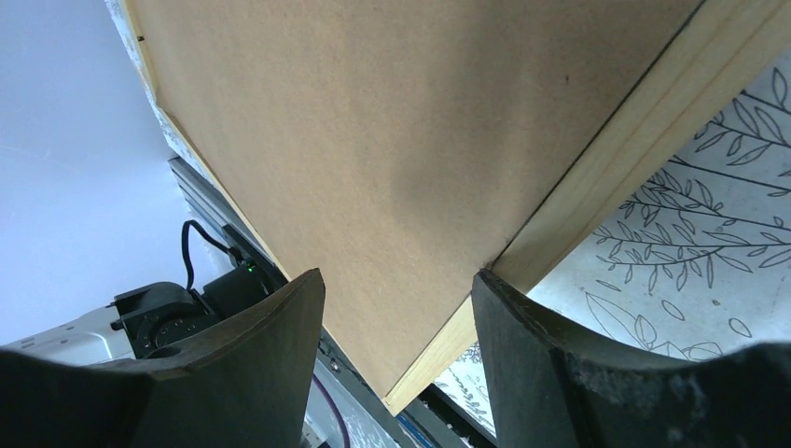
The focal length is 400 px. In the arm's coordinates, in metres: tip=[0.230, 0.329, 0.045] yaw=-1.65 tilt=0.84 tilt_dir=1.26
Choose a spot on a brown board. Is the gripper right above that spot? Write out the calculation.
Brown board: pixel (388, 120)
Spot straight below the gripper: (448, 243)
Error right in the image ≈ -0.036 m
Error up in the image ≈ 0.040 m
Image right, in the arm's axes = (cos(yaw), sin(yaw)) = (cos(-1.65), sin(-1.65)) = (-0.079, -0.997)
Image up, in the arm's axes = (-sin(yaw), cos(yaw)) = (0.997, -0.079)
Move = error right × image right + error up × image up = -0.036 × (-0.079, -0.997) + 0.040 × (0.997, -0.079) = (0.043, 0.033) m
Goal = tip + move = (0.230, 0.329) + (0.043, 0.033) = (0.273, 0.362) m
Distance to move = √(0.043² + 0.033²) = 0.054 m
Lined up (within 0.02 m)? 0.054 ≥ 0.02, so no
